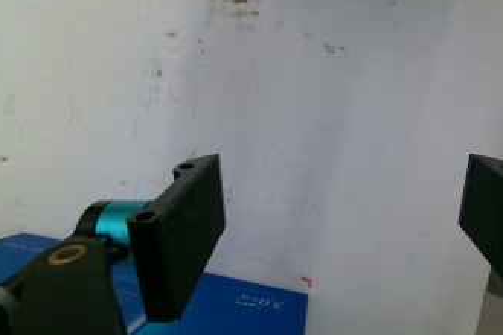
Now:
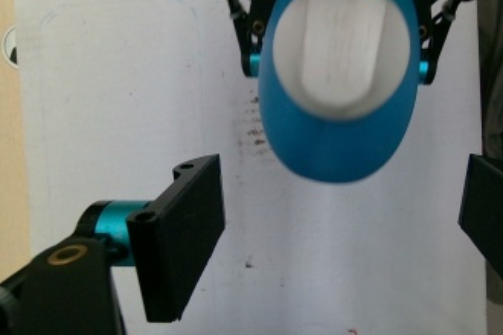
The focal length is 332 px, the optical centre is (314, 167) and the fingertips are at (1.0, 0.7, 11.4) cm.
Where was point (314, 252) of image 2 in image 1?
[280, 165]
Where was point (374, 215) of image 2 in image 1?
[370, 134]
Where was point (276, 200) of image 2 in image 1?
[245, 84]
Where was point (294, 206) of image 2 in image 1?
[268, 97]
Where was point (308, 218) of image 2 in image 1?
[282, 118]
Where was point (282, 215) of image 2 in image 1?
[249, 106]
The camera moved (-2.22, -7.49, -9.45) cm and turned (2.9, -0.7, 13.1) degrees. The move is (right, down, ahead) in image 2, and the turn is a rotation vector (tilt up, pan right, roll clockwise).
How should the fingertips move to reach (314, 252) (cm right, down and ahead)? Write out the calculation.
In image 1: (280, 165)
Lens distortion: small
Corrected for the turn = (280, 165) rotated by (-2.9, 0.7, -13.1) degrees = (286, 189)
Shift in y = 189 - 252 = -63 px
Pixels from centre = 189 - 167 = 22 px
Depth = (focal length × move down - pixels from centre × move ahead) / shift = (332 × (-7.49) - 22 × (-9.45)) / (-63) = (-2486.68 - (-207.9)) / (-63) = -2278.78 / (-63) = 36.2 cm
Right of the camera = (x - centre x) × depth / focal length = (314 - 314) × 36.2 / 332 = 0.0 cm
Down from the camera = (y - centre y) × depth / focal length = (252 - 167) × 36.2 / 332 = 9.3 cm
Offset = (right, down, depth) - fingertips = (0.0, 9.3, 36.2) - (1.0, 0.7, 11.4) = (-1.0, 8.6, 24.8) cm
If I closed now, would that point be between the fingertips? no
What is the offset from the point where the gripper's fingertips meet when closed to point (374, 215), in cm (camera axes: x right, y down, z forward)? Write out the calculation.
In image 1: (370, 134)
Lens distortion: small
Corrected for the turn = (370, 134) rotated by (-2.9, 0.7, -13.1) degrees = (367, 138)
Shift in y = 138 - 215 = -77 px
Pixels from centre = 138 - 167 = -29 px
Depth = (focal length × move down - pixels from centre × move ahead) / shift = (332 × (-7.49) - (-29) × (-9.45)) / (-77) = (-2486.68 - 274.05) / (-77) = -2760.73 / (-77) = 35.9 cm
Right of the camera = (x - centre x) × depth / focal length = (374 - 314) × 35.9 / 332 = 6.5 cm
Down from the camera = (y - centre y) × depth / focal length = (215 - 167) × 35.9 / 332 = 5.2 cm
Offset = (right, down, depth) - fingertips = (6.5, 5.2, 35.9) - (1.0, 0.7, 11.4) = (5.5, 4.5, 24.5) cm
If I closed now, would that point be between the fingertips? no
